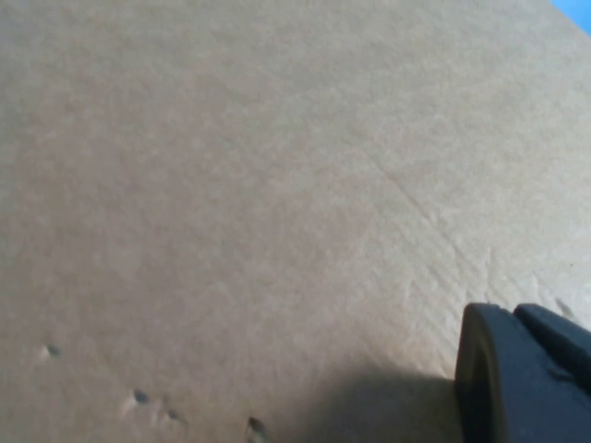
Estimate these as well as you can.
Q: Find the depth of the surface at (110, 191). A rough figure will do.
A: about 121 millimetres
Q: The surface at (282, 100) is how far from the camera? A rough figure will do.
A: about 156 millimetres
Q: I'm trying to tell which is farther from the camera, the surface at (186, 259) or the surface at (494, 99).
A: the surface at (494, 99)
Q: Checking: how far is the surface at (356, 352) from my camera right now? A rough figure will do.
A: about 119 millimetres
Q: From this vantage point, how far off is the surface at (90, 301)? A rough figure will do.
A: about 106 millimetres
